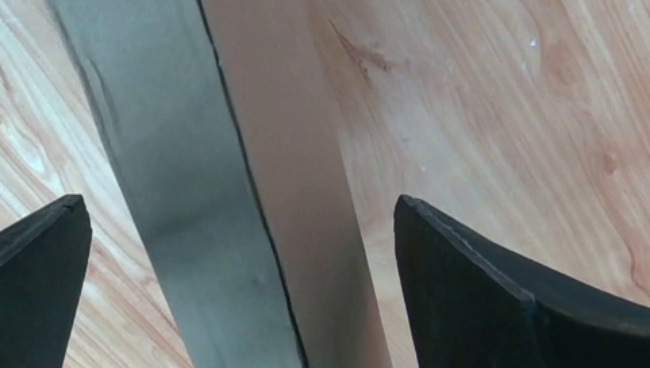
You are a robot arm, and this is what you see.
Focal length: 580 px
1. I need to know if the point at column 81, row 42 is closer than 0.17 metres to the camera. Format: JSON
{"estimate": true}
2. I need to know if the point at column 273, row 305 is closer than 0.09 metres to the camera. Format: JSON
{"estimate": false}
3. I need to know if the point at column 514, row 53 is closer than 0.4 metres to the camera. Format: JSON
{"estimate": true}
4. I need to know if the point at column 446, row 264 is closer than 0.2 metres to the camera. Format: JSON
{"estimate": true}
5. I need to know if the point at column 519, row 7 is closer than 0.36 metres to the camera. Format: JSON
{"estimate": true}
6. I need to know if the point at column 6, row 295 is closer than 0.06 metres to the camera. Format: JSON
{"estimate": false}
